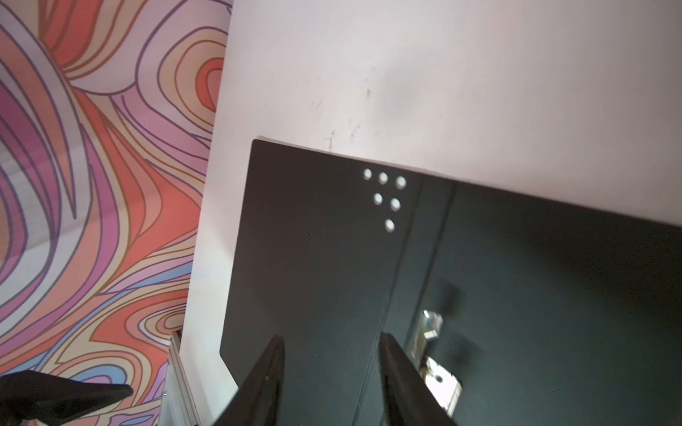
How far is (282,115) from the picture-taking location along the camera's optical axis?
27.6 cm

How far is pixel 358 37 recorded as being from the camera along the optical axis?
199mm

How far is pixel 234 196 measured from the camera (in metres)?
0.363

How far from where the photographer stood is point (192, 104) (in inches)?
17.96

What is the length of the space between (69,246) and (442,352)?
0.581 meters

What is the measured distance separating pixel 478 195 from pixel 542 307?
0.058 metres

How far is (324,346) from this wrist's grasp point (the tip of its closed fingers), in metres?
0.136

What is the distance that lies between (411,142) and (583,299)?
113 mm

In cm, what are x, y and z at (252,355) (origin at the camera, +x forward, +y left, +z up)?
(30.7, 9.8, -17.1)

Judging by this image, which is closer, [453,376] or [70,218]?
[453,376]

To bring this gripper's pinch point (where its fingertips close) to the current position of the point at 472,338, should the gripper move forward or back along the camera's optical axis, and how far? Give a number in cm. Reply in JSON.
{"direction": "forward", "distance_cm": 3.8}

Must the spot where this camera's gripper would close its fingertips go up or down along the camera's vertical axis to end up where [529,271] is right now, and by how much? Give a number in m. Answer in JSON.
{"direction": "up", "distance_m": 0.024}

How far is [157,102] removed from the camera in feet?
1.389

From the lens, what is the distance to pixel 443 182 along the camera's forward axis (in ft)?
0.479

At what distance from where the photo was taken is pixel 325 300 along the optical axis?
21.5 centimetres

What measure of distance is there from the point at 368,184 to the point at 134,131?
450mm

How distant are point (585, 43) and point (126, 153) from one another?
56.6 centimetres

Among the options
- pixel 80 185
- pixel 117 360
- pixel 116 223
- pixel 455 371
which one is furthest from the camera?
pixel 117 360

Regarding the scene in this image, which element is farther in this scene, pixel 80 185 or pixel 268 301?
pixel 80 185

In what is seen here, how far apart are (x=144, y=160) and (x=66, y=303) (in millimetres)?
280

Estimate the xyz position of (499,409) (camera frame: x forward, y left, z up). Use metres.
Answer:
(0.123, -0.088, -0.095)

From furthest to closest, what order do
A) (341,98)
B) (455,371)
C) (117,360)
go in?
(117,360), (341,98), (455,371)

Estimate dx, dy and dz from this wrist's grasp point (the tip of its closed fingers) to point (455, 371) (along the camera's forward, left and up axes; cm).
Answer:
(4.4, -7.4, -3.6)

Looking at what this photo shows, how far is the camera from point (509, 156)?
0.124 metres

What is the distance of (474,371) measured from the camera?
0.431 feet

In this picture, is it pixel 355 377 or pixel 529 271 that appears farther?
pixel 355 377

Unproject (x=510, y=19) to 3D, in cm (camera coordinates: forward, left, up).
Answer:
(12.6, -9.6, 9.5)
